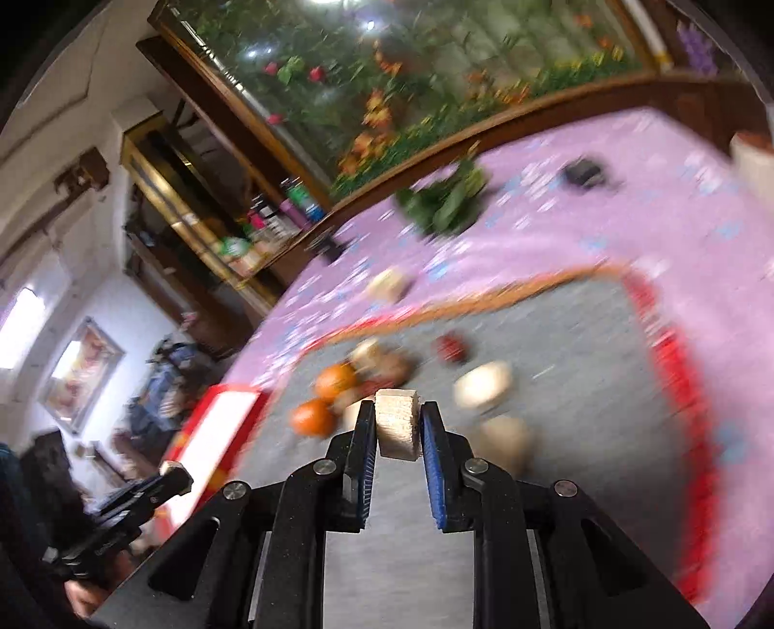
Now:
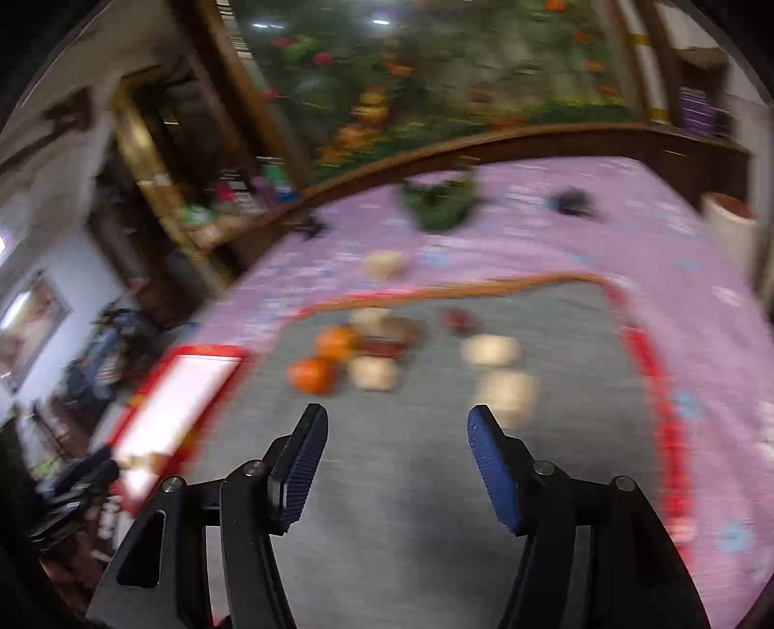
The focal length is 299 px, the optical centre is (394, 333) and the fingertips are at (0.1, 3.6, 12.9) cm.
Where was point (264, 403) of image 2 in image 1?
[276, 444]
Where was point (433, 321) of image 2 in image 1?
[429, 348]
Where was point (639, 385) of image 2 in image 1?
[661, 400]
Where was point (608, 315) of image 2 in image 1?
[626, 314]
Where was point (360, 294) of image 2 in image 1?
[363, 321]
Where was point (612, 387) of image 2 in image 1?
[627, 409]
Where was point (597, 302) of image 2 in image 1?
[612, 298]
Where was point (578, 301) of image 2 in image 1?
[590, 300]
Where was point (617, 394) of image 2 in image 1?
[633, 417]
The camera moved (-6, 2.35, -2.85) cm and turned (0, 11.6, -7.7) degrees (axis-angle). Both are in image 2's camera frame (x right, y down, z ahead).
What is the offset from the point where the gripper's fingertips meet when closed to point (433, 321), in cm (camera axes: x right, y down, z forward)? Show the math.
In image 1: (429, 348)
Lens distortion: small
Corrected for the turn = (429, 348) rotated by (0, -11.6, 7.7) degrees = (366, 348)
Parallax in x = 366 - 433 = -67 px
Pixels from centre = 366 - 394 = -28 px
Depth = (focal length × move right - pixels from centre × move ahead) / parallax = (299 × (-6) - (-28) × (-2.85)) / (-67) = (-1794 - 79.8) / (-67) = -1873.8 / (-67) = 28.0 cm
Right of the camera = (x - centre x) × depth / focal length = (433 - 394) × 28.0 / 299 = 3.7 cm
Down from the camera = (y - centre y) × depth / focal length = (321 - 333) × 28.0 / 299 = -1.1 cm
Offset = (right, down, depth) - fingertips = (3.7, -1.1, 28.0) - (0.1, 3.6, 12.9) = (3.6, -4.7, 15.1) cm
Would closing now pinch that exact spot? no
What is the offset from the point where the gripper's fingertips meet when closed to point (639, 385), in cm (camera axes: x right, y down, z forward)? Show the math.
In image 1: (661, 400)
Lens distortion: too large to triangulate
Depth ≈ 14.8 cm
Right of the camera ≈ 16.5 cm
Down from the camera ≈ 3.5 cm
Offset = (right, down, depth) - fingertips = (16.5, 3.5, 14.8) - (0.1, 3.6, 12.9) = (16.4, -0.1, 1.9) cm
Would closing now pinch that exact spot? no
